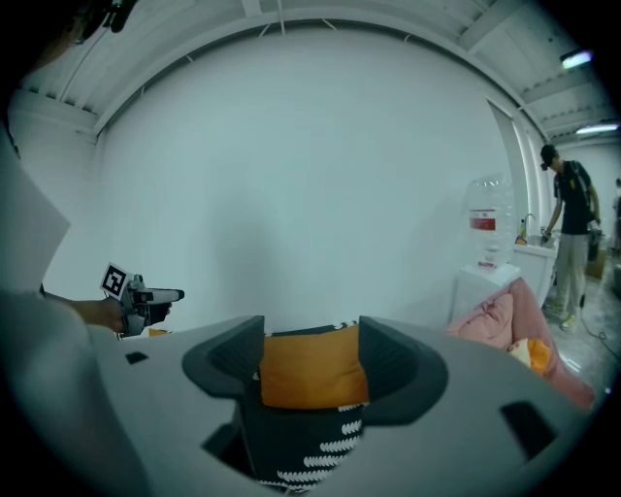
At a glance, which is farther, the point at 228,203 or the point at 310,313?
the point at 310,313

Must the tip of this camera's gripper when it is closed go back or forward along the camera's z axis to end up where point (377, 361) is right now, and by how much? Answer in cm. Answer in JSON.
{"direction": "back", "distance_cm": 4.1}

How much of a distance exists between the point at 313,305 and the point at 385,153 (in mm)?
838

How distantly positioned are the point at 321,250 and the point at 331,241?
0.207 ft

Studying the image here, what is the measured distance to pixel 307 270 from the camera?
68.7 centimetres

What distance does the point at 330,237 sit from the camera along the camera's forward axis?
66.4 centimetres

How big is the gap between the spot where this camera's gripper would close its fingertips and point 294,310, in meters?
0.68

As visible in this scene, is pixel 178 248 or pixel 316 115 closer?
pixel 316 115

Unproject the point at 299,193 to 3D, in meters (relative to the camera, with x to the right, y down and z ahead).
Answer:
(-0.051, -0.238, 0.629)

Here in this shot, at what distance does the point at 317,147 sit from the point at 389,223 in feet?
1.62

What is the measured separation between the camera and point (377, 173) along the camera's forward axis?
0.62 metres

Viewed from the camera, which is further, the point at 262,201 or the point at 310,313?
the point at 310,313

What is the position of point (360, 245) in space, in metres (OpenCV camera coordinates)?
(0.234, -0.010, 0.672)

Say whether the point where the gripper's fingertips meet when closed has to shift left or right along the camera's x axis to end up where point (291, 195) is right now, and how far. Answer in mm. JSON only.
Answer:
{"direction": "left", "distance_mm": 79}

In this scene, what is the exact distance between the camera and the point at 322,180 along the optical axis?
24.44 inches

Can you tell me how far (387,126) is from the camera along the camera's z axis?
574 mm

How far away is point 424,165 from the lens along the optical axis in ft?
1.99

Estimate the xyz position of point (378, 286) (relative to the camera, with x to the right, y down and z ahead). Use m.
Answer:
(0.355, 0.207, 0.711)

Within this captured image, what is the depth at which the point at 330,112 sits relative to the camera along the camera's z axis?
56.3 centimetres

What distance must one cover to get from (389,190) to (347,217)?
25.2cm

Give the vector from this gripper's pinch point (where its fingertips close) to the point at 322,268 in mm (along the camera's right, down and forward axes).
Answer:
(63, 47, 581)

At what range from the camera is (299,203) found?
63.6cm

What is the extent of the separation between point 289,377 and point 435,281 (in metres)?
0.94

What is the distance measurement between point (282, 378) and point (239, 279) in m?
0.52

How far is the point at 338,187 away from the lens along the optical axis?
62.7 cm
